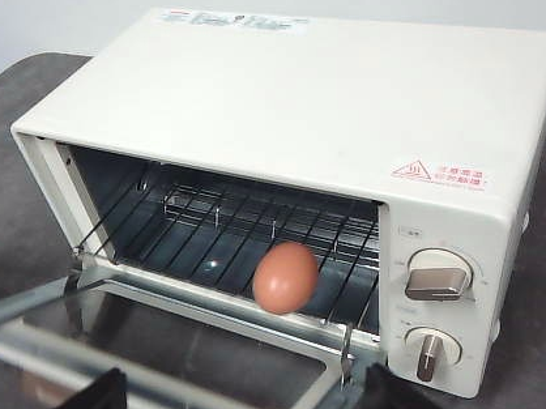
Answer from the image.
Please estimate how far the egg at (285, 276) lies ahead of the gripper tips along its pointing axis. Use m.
About 0.284 m
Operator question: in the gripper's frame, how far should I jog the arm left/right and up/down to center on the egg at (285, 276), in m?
0.029 m to the right; 0.104 m down
